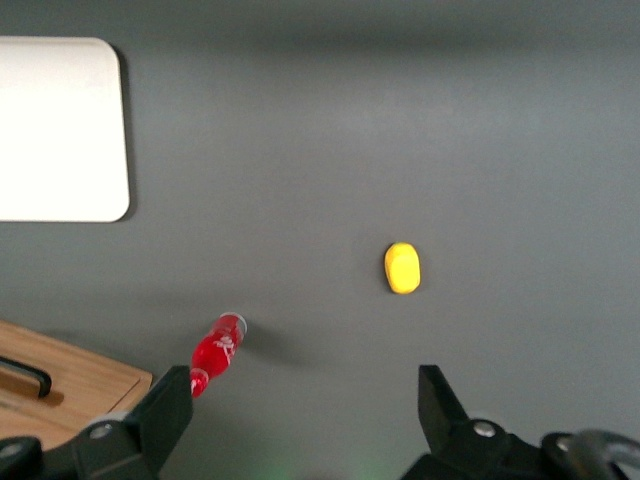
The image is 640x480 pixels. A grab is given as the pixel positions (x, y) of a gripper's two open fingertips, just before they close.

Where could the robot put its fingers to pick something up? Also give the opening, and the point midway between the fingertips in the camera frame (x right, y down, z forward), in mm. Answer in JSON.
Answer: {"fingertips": [[378, 265], [421, 264]], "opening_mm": 69, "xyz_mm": [118, 39, 607]}

